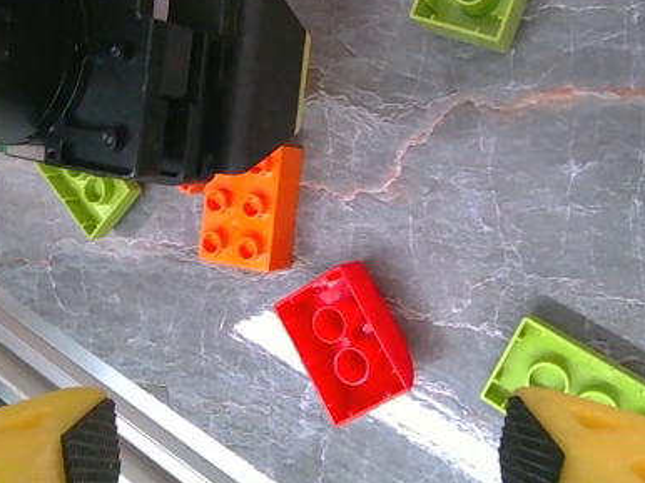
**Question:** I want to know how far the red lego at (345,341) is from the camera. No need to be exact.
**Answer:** 23cm

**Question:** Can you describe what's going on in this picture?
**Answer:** Several toy building bricks in green, orange and red are scattered on a grey, marble-patterned surface with pale and rusty veins. Two yellow and black gripper fingers reach in from the bottom corners, and a bulky black device covers the upper left. A metallic strip runs along the lower left.

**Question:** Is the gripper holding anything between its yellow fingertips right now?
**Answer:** No, nothing.

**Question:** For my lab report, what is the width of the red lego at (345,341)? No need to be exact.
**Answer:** 4cm

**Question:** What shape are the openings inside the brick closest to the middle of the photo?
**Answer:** They are round, like short hollow tubes.

